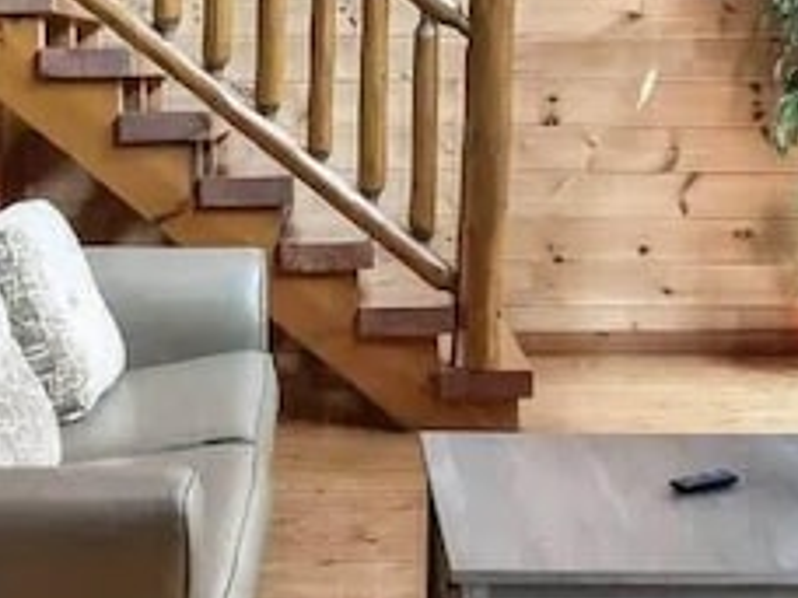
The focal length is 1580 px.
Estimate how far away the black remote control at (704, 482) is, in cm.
236.9
